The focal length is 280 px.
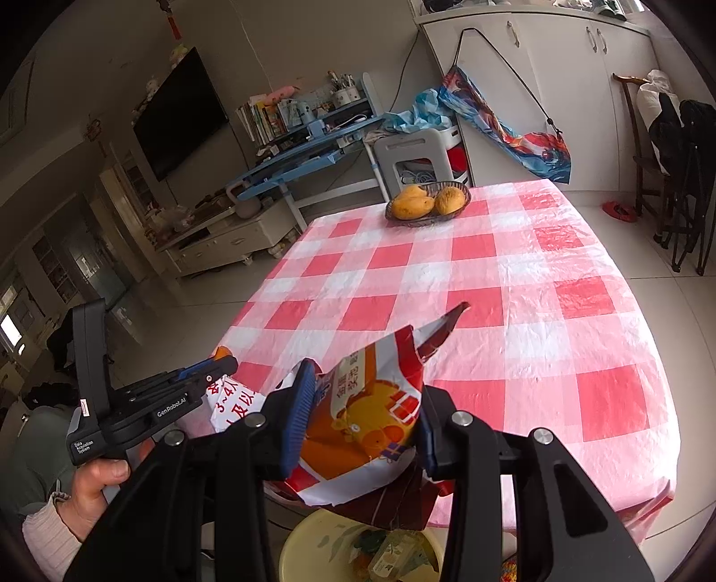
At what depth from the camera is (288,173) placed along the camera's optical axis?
3.356 ft

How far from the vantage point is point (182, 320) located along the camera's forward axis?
62.63 inches

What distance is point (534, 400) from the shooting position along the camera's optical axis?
149 millimetres

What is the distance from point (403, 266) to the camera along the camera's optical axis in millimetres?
332

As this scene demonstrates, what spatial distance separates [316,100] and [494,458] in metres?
1.628

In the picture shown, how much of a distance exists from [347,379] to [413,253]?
0.280m

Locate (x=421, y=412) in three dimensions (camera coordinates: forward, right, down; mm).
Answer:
(82, 20, 36)

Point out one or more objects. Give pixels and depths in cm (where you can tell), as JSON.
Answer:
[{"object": "pale yellow bin", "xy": [313, 542]}, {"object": "crumpled snack bag", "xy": [367, 425], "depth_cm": 7.9}]

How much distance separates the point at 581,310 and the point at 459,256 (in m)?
0.157

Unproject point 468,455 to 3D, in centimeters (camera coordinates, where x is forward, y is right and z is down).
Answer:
(5.9, 2.9, 4.0)

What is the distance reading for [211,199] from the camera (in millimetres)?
1646

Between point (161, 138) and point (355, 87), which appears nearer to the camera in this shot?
point (355, 87)

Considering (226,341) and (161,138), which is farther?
(161,138)

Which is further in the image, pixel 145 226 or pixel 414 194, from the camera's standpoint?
pixel 145 226

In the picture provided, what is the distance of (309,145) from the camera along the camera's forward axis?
38.09 inches

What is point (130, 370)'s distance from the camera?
141.8 centimetres

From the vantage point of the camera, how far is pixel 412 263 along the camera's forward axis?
1.083 ft

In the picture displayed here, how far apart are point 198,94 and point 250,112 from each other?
0.630 metres
